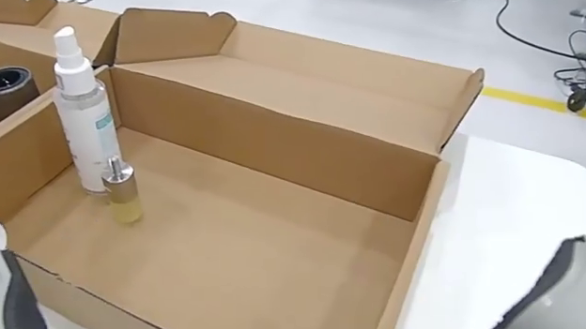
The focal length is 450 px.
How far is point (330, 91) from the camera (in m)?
0.50
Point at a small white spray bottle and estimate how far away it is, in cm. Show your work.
Location: (81, 97)
Edge pixels: (61, 117), (108, 103)
Size in the image = √((108 − 61)² + (117 − 103)²) = 49 px
Actual size ≈ 3.8 cm
Distance from the camera = focal length × actual size ÷ size in the image = 450 × 3.8 ÷ 49 = 34.9 cm
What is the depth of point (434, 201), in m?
0.30
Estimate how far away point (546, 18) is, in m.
2.44
